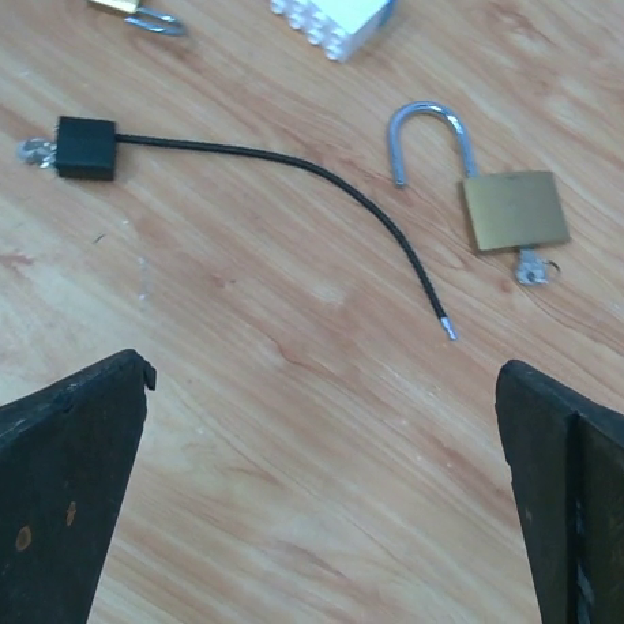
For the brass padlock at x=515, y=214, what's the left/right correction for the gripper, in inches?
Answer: Compared with the fingertips, the brass padlock at x=515, y=214 sits off to the side by 4.6 in to the right.
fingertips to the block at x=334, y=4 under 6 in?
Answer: No
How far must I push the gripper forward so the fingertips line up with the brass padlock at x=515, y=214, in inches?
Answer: The axial distance from the jaws to the brass padlock at x=515, y=214 is 7.9 in.
